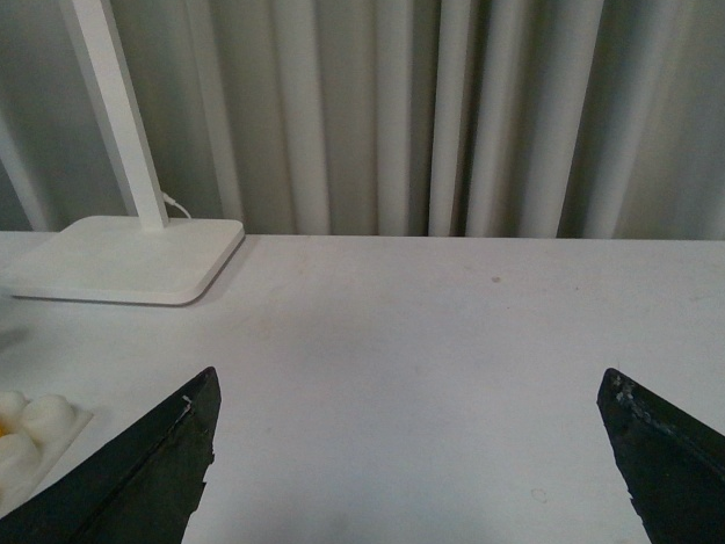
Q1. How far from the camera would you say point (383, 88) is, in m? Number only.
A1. 0.506

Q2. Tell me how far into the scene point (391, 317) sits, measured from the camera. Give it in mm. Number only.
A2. 421

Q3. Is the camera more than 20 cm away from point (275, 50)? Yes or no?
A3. yes

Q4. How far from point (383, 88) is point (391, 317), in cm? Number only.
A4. 25.7

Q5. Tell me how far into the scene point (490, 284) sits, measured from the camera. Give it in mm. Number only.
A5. 469

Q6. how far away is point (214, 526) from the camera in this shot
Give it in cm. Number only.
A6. 24.7

